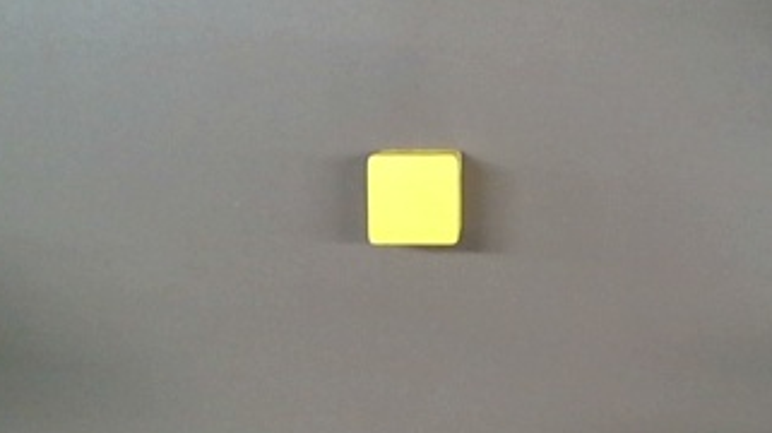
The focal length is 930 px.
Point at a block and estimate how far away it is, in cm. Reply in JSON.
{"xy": [410, 181], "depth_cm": 50.3}
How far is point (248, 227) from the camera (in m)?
0.56
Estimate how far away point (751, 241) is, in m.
0.55
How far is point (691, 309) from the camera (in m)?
0.55
